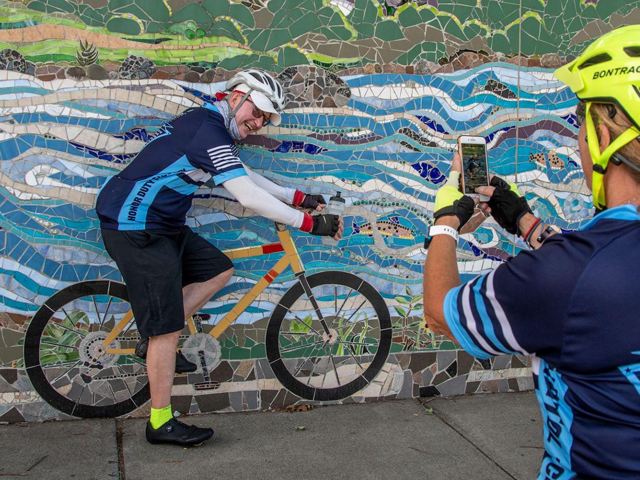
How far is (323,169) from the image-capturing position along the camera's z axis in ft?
14.0

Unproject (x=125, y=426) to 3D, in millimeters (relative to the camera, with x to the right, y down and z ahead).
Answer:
(-1265, 1211, 3928)

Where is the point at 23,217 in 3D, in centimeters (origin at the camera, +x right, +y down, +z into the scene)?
(-188, -14, 384)

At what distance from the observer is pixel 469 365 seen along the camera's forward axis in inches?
183

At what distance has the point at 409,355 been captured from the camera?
4.54m

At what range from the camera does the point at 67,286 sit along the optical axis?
393cm

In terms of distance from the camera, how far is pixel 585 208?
4875mm

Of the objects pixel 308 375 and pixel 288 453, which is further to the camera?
pixel 308 375

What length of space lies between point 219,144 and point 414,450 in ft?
7.26

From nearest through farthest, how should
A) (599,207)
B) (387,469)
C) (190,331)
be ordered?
(599,207)
(387,469)
(190,331)

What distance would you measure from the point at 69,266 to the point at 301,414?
1.86 m

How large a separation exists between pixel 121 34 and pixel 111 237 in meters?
1.34

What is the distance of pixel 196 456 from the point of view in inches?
141

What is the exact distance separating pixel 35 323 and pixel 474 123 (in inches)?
133

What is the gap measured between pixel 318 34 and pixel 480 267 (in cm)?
213

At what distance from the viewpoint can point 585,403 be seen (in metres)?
1.39

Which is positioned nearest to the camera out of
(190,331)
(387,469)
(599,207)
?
(599,207)

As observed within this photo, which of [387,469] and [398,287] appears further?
[398,287]

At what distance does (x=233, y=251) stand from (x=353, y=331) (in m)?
1.09

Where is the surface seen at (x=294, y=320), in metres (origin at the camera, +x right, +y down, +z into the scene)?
(-0.19, 0.58, 4.32)

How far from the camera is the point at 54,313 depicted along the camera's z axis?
391 cm

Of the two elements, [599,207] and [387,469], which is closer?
[599,207]

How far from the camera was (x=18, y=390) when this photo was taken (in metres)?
3.89
